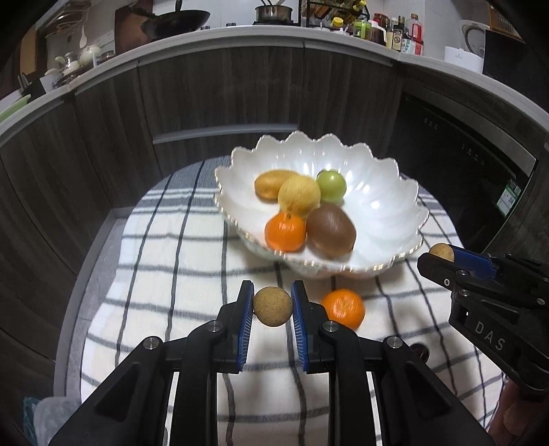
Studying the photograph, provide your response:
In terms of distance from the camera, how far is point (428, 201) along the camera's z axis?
0.343m

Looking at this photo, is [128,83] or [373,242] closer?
[373,242]

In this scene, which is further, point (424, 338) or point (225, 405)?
point (424, 338)

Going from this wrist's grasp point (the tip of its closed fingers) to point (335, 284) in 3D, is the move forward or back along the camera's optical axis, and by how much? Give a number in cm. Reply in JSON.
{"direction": "forward", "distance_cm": 9.6}

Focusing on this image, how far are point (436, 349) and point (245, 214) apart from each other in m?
0.294

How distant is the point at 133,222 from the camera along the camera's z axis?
28.8 centimetres

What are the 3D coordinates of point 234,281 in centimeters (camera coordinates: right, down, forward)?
(-4.1, 5.4, 22.8)

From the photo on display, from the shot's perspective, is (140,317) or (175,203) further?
(175,203)

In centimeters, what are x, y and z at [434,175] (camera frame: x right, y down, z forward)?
(53.1, -18.8, 52.2)

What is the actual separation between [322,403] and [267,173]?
0.292 m

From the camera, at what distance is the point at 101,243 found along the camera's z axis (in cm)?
81.9

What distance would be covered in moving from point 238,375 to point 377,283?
18.5 cm

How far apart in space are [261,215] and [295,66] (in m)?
0.612

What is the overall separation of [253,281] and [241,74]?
0.683 metres

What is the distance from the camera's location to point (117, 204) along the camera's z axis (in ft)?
2.940

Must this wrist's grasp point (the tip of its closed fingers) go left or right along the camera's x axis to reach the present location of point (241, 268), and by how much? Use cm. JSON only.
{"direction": "left", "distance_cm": 3.5}

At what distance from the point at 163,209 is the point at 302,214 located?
218 millimetres

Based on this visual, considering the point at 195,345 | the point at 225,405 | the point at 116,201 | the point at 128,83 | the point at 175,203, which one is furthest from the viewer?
the point at 116,201

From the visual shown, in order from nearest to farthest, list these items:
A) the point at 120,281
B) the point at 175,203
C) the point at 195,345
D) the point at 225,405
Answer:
the point at 195,345 → the point at 225,405 → the point at 120,281 → the point at 175,203

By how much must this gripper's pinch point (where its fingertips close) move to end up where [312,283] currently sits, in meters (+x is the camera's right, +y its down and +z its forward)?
(0.045, 0.022, 0.097)

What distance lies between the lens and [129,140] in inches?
26.18

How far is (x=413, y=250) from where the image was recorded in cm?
17.8

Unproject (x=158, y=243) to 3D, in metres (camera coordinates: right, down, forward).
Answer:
(-0.156, 0.014, 0.261)

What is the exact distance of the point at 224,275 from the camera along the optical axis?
0.233 m

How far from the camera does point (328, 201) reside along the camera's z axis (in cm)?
29.6

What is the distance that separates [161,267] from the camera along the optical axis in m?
0.235

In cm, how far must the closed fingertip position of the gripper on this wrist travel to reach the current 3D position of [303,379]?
10.5
